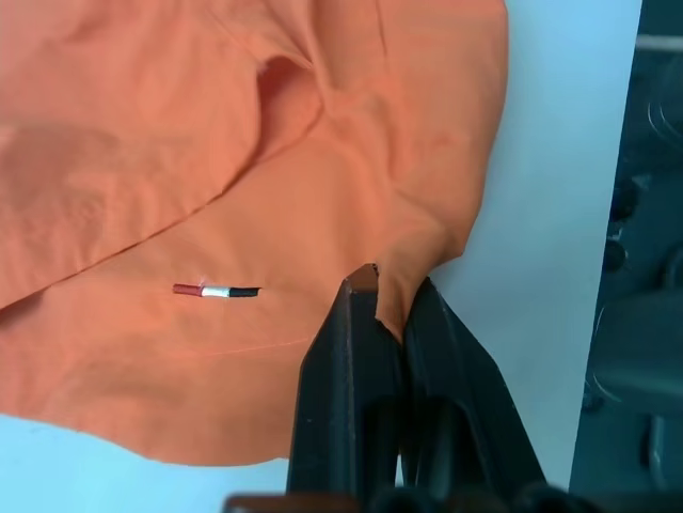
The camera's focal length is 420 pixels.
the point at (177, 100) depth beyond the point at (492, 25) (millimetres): 37
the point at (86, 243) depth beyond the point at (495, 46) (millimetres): 29
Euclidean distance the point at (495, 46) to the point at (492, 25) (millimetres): 8
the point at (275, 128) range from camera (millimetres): 154
